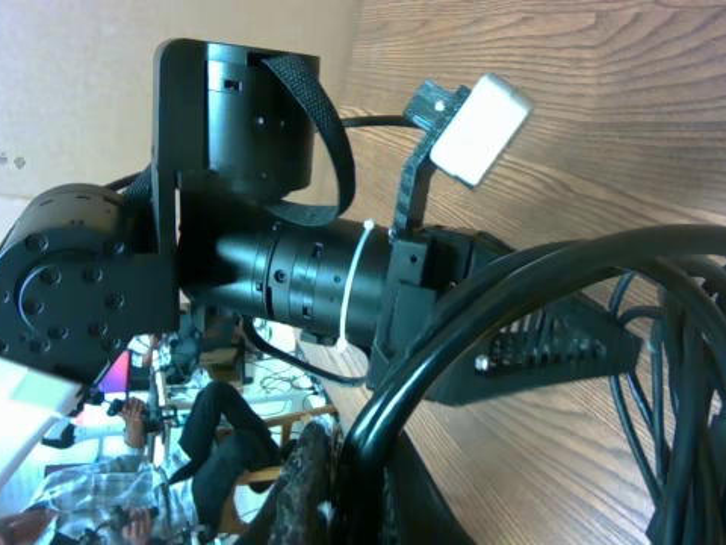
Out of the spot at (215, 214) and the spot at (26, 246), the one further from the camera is the spot at (215, 214).
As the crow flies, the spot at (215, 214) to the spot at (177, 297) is 44 millimetres.
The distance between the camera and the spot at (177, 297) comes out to 200 millimetres.
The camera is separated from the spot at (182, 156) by 195 millimetres.
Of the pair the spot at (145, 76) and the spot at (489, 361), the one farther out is the spot at (145, 76).
